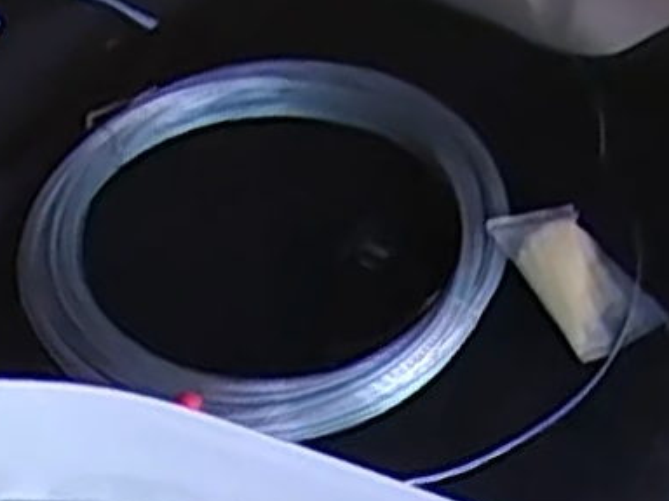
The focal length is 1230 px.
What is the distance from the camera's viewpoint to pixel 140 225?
3.889 ft

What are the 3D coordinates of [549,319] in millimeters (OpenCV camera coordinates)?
(179, 58, 1021)

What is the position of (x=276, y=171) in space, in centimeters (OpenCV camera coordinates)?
(-5.4, -7.5, 117.7)

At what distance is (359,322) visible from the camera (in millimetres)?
1147

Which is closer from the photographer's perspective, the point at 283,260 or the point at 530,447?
the point at 530,447

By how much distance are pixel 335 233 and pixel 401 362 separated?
7.78 inches

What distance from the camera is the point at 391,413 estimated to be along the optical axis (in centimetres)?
99.7

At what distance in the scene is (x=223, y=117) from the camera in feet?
3.918

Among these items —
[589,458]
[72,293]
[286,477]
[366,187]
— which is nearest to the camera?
[286,477]

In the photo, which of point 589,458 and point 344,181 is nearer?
point 589,458

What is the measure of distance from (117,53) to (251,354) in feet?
1.367

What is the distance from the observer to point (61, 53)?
1.375 metres

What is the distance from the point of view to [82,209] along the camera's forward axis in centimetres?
113.7

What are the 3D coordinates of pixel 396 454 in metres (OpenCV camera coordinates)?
(0.050, 0.163, 0.988)

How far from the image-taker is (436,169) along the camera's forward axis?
1142 mm

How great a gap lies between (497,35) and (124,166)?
434 mm

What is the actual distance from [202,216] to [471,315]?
29.7cm

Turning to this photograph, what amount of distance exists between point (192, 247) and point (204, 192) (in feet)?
0.178

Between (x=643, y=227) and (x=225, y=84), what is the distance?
415 millimetres

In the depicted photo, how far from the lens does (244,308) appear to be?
116.7 centimetres

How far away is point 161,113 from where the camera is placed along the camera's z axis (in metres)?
1.190

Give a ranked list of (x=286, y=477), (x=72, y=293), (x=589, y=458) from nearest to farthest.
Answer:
(x=286, y=477) < (x=589, y=458) < (x=72, y=293)

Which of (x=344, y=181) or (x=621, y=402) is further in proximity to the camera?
(x=344, y=181)
